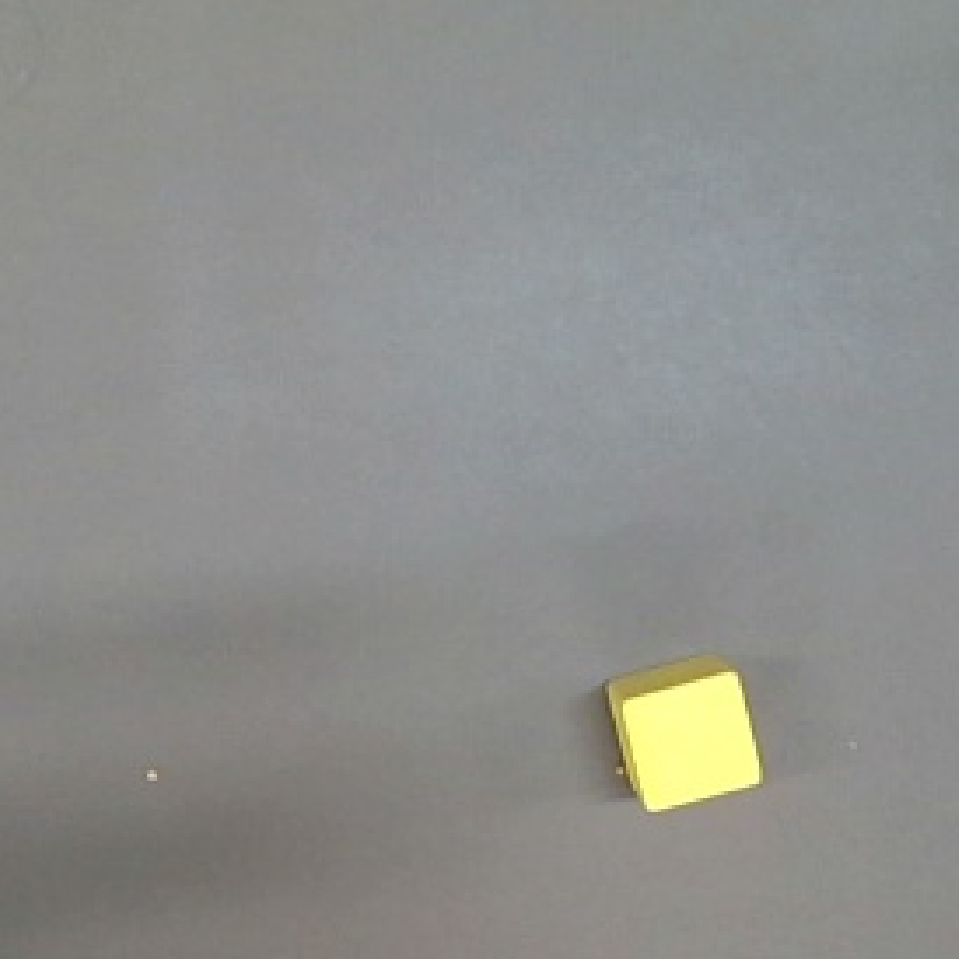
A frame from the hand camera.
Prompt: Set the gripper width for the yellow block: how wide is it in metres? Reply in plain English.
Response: Edge to edge, the yellow block spans 0.051 m.

